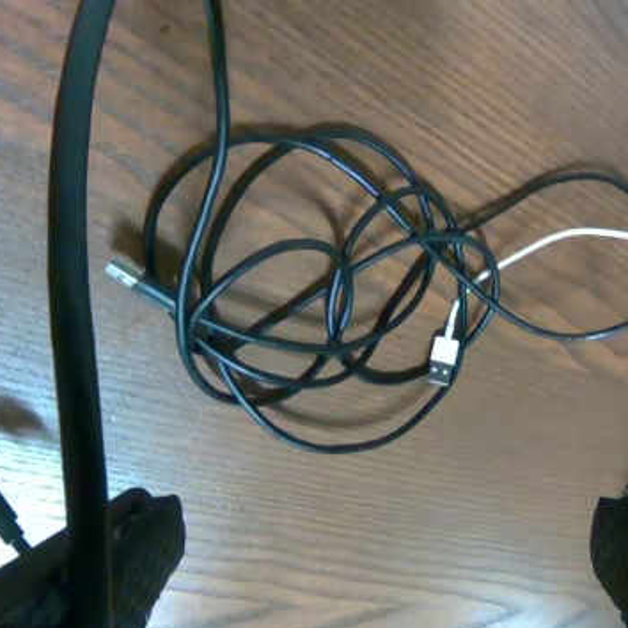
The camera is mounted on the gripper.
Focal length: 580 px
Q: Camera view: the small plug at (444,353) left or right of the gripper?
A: Right
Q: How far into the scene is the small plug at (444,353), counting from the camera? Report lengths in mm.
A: About 332 millimeters
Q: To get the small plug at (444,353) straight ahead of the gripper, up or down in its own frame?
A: Down
